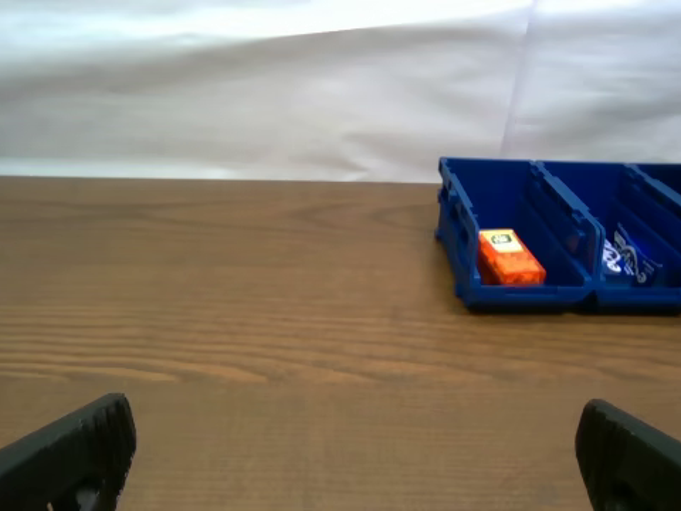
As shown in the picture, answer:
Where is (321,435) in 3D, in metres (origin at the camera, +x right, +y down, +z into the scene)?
(-0.012, 0.110, 0.281)

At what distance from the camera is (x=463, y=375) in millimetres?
325

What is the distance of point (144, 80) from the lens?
1.780 feet

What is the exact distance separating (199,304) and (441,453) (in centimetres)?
22.5

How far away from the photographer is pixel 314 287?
1.344 ft

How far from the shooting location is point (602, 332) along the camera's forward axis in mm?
367

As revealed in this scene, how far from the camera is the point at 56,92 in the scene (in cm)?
55.0

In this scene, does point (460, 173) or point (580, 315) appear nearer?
point (580, 315)

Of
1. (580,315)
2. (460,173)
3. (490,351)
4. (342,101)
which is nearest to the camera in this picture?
(490,351)

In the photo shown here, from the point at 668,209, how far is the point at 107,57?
0.603 m

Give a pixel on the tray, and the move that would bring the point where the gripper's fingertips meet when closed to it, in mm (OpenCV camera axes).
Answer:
(471,284), offset (102, -13, 266)

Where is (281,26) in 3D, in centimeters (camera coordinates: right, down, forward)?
(-6.5, -25.4, 51.0)

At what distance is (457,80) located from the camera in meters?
0.531

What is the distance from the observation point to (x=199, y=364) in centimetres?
32.9

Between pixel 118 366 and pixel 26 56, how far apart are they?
1.391 feet

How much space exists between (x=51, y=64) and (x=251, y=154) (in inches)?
9.73

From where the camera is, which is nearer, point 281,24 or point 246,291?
point 246,291

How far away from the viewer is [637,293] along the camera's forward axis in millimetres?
364
